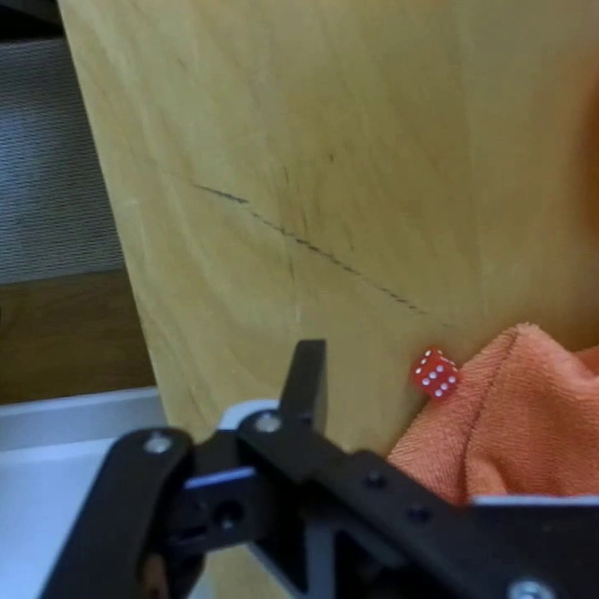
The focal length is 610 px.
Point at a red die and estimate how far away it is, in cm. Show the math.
Pixel: (437, 377)
Endpoints: (418, 360), (454, 389)
Size in the image = √((454 − 418)² + (389 − 360)²) = 46 px
Real size ≈ 1.9 cm
Distance from the camera = focal length × real size / size in the image = 610 × 1.9 / 46 = 25.2 cm
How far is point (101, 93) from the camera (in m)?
0.232
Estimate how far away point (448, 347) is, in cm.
26.2
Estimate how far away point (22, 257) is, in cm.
103.3
